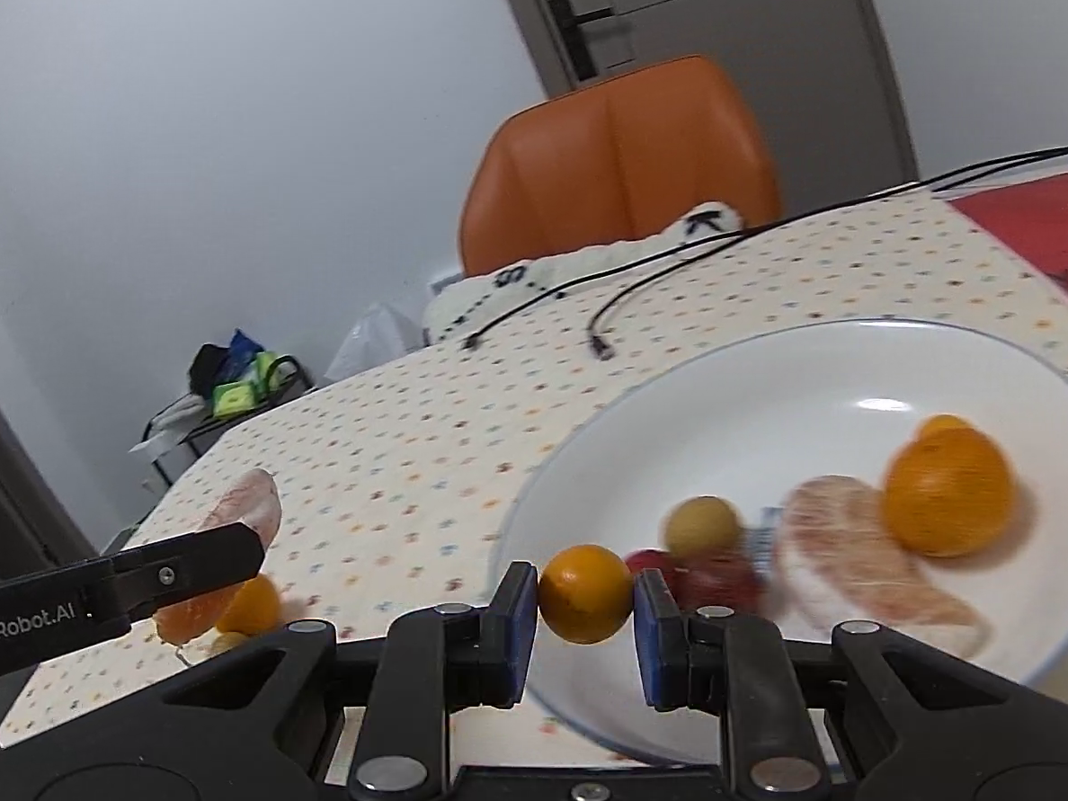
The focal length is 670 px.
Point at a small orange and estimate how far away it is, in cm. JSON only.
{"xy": [582, 595], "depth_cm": 12.9}
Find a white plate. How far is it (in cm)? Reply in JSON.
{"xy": [758, 416], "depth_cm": 27.5}
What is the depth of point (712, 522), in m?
0.217
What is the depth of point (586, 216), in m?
0.915
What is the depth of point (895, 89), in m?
1.452
